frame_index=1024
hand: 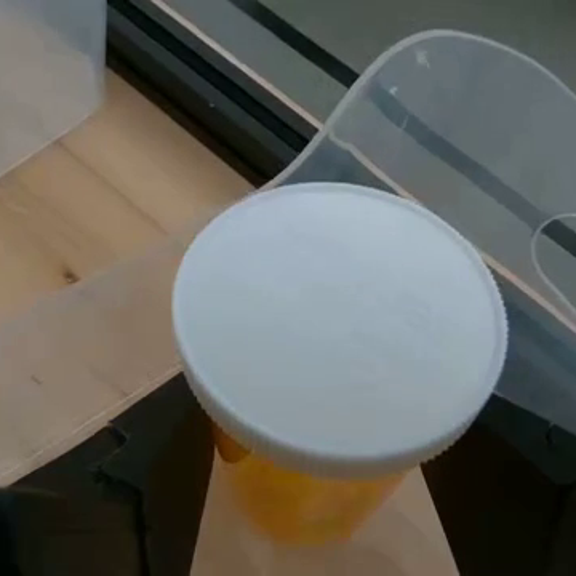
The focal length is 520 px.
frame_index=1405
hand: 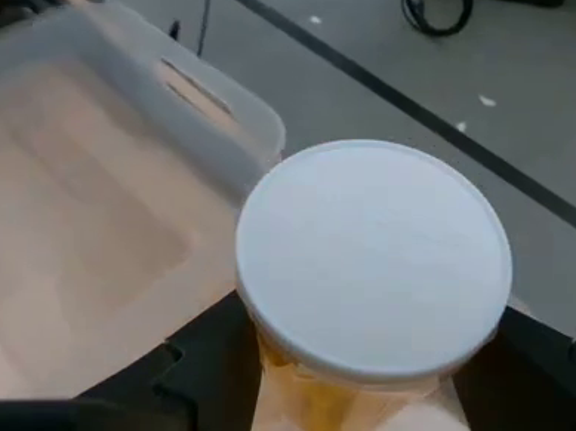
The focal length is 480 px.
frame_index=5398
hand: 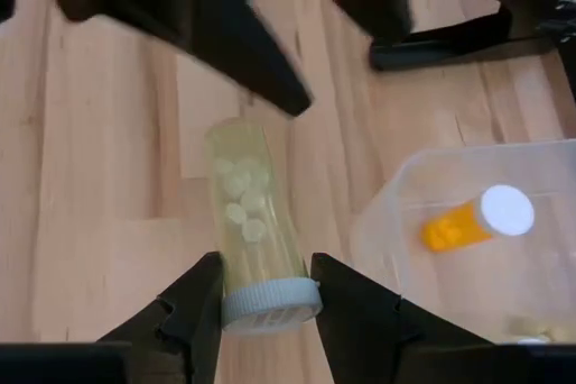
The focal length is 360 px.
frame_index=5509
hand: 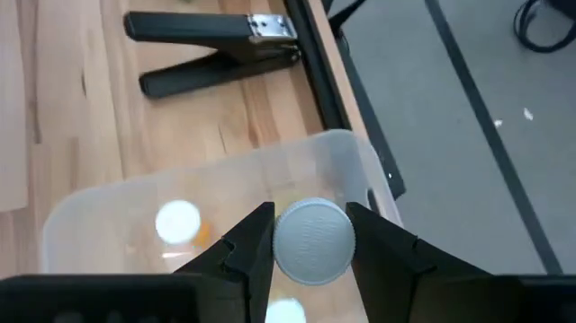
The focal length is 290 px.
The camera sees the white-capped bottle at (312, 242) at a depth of eighty-six millimetres.
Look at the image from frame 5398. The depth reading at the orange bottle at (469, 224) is one hundred eighty-eight millimetres.
